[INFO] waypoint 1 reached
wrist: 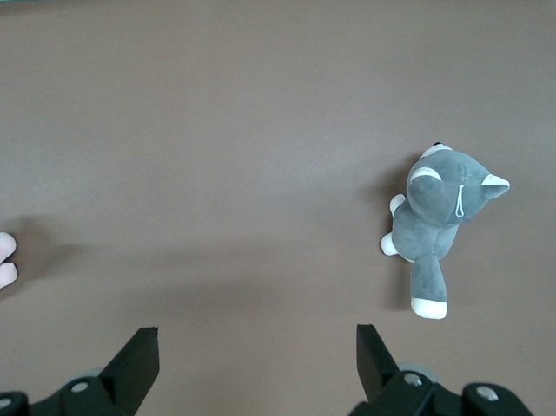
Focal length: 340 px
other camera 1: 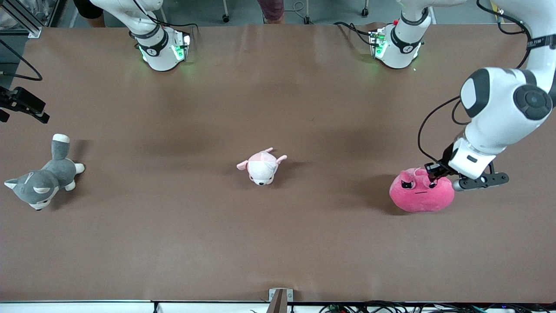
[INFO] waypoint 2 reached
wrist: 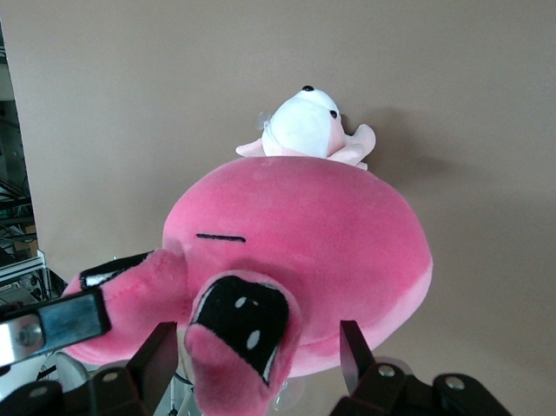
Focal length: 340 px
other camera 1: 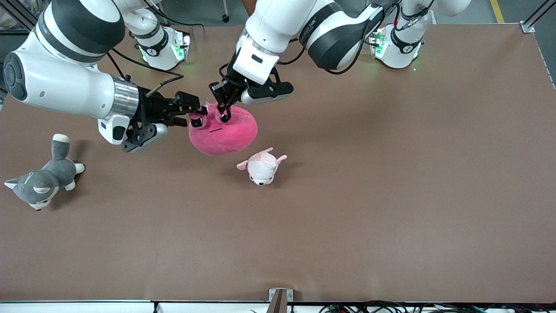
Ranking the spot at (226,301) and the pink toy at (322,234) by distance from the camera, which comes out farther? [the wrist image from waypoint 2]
The pink toy at (322,234).
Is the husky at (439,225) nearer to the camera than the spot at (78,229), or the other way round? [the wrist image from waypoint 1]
The husky at (439,225).
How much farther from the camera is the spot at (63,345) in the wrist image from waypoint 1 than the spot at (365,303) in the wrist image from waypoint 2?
0.451 m.
